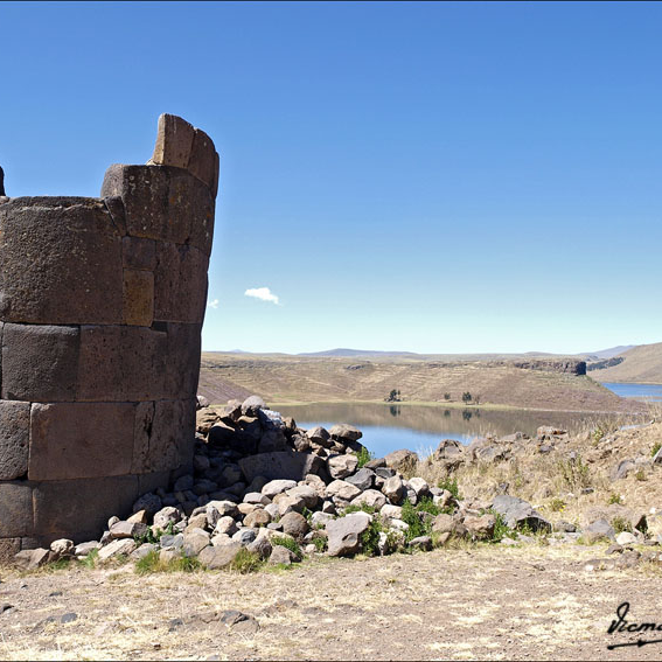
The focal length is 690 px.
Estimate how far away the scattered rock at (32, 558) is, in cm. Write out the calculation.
Opposite edges: (13, 562), (49, 557)
Actual span ≈ 36.2 cm
Span in pixels = √((49 - 13)² + (562 - 557)²) = 36 px
Depth = focal length × actual span / span in pixels = 690 × 36.2 / 36 = 693.8 cm
